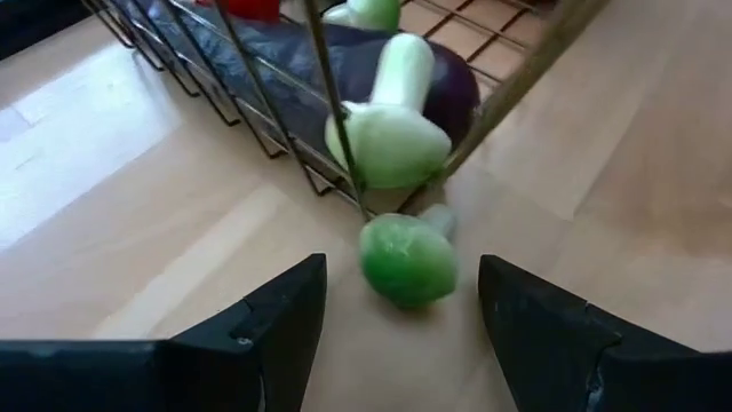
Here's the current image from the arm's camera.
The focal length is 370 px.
### what vertical direction in the picture gets the gripper closer to the pale mushroom located at (389, 132), down or up?
(A) up (B) down
(A) up

### Quick question: the eggplant located at (459, 85) or the green mushroom located at (405, 256), which is farther from the gripper's fingertips?
(A) the eggplant (B) the green mushroom
(A) the eggplant

